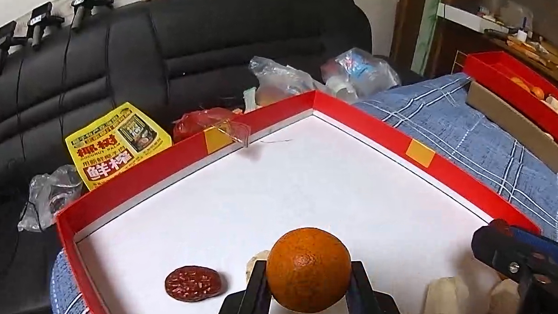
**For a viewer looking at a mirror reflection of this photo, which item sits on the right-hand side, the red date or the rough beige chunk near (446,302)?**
the red date

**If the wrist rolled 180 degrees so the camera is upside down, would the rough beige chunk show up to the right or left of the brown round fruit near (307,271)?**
left

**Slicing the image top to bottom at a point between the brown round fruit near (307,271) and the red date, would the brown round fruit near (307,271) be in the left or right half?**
right

